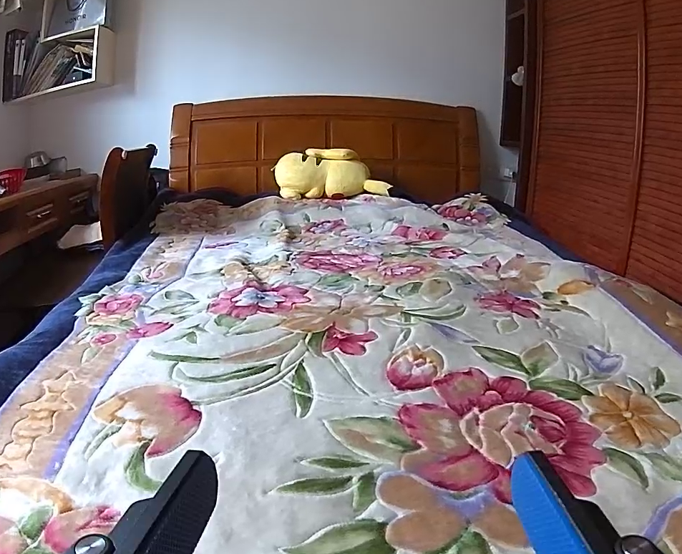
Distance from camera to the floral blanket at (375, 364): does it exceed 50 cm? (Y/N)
Y
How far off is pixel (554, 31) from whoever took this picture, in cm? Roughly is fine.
That's 134 cm.
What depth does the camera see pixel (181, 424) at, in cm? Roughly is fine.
It's 47 cm away.
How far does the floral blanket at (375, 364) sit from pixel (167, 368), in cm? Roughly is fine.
About 30 cm.
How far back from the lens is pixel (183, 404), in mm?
Looks like 508 mm.
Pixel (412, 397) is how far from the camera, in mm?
Roughly 540 mm.
